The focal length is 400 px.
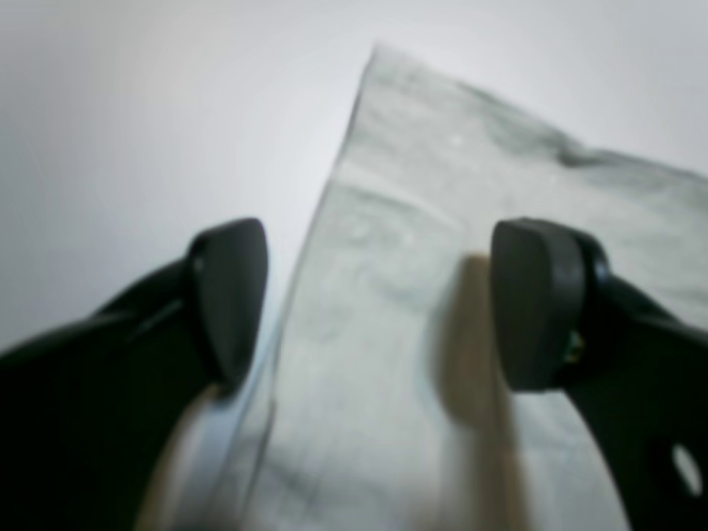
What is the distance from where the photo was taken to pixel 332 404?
0.117 meters

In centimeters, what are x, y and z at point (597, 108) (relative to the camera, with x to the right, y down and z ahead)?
(9.2, -6.0, 14.5)

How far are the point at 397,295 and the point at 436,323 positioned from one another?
0.049ft

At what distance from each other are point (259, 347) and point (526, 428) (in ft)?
0.282

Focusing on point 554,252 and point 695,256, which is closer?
point 554,252

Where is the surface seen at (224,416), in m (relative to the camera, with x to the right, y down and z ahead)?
(-0.037, 0.043, 0.117)

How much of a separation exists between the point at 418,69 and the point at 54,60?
11.8cm

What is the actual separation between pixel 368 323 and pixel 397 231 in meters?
0.030

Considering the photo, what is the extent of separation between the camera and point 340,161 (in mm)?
133

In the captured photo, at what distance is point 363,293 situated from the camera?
0.124 metres

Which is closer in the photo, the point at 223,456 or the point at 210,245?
the point at 210,245

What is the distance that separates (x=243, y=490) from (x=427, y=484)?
5.2 centimetres

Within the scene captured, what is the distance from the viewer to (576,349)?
0.074m

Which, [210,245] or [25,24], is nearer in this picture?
[210,245]

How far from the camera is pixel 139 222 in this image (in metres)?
0.127

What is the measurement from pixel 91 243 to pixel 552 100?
0.162 metres

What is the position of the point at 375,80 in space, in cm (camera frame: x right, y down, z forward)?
(0.8, -6.4, 13.9)

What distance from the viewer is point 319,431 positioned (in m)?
0.115

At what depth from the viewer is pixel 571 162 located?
13.8cm

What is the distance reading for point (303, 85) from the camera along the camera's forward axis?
138 mm

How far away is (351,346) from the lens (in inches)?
4.77
